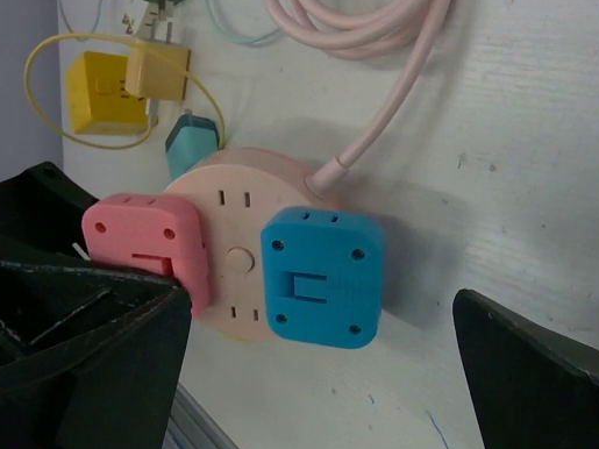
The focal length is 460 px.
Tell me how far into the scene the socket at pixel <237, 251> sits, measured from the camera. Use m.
0.225 m, roughly.
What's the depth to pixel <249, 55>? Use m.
0.313 m or so.
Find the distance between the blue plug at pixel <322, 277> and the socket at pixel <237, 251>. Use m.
Around 0.047 m, point to point.
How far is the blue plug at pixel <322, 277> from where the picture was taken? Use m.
Depth: 0.202 m.
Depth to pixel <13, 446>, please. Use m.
I'd estimate 0.067 m.
